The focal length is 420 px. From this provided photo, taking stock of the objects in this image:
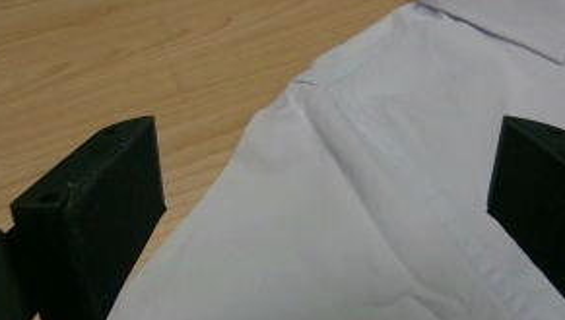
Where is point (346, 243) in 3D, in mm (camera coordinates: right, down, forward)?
(28, 36, 187)

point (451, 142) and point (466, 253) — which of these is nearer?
point (466, 253)

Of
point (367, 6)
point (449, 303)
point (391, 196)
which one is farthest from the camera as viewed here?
point (367, 6)

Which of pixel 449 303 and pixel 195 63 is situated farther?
pixel 195 63

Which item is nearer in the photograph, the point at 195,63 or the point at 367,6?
the point at 195,63

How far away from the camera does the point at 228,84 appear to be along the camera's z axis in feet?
0.860

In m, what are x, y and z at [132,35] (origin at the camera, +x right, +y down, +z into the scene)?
(-0.109, -0.091, 0.305)

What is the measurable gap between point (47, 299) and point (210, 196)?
5.31 inches

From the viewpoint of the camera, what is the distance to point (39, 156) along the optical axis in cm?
23.3

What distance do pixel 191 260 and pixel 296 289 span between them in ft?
0.156

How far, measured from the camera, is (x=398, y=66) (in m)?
0.257

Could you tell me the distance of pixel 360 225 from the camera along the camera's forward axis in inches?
7.54

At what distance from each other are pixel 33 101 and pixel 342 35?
205 mm

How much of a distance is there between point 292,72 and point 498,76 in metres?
0.125

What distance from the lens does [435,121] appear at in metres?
0.229

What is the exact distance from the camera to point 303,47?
28.2 cm

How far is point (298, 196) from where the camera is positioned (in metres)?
0.204

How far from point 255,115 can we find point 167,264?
0.096m

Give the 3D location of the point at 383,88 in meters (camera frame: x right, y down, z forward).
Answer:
(0.060, -0.043, 0.247)

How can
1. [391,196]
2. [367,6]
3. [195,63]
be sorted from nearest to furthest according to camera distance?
[391,196] → [195,63] → [367,6]

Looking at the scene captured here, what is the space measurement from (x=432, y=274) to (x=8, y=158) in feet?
0.740

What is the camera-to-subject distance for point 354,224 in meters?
0.192

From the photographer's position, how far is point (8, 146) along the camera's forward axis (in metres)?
0.240
